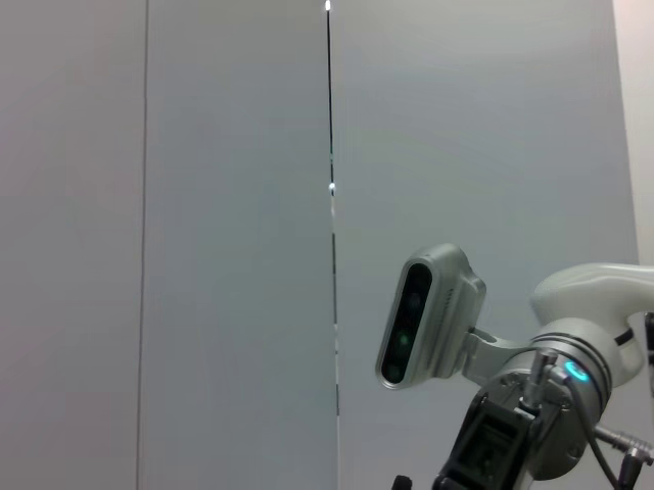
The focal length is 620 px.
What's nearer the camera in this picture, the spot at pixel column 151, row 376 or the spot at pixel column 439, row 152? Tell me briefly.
The spot at pixel column 151, row 376 is closer to the camera.

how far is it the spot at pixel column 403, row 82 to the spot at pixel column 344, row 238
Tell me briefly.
It's about 0.233m.

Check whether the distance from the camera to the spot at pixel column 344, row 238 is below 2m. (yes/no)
yes

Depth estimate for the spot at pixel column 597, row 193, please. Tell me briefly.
The spot at pixel column 597, row 193 sits about 0.787m away.

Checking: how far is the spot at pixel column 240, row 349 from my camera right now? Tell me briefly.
Depth: 0.728m.

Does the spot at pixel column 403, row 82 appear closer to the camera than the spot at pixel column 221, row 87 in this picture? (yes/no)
no

